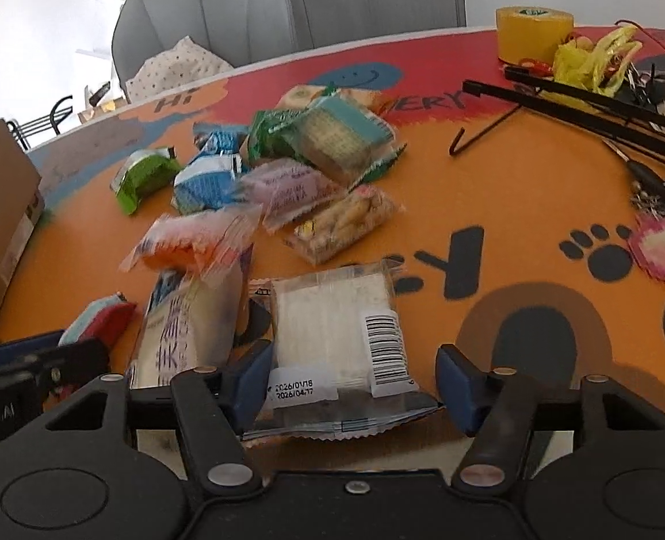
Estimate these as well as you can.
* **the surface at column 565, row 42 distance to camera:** 12.5 inches
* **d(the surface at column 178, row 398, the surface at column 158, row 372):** 3.2 inches
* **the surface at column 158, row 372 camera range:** 6.2 inches
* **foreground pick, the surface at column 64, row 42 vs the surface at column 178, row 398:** the surface at column 178, row 398
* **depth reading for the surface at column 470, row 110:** 12.0 inches
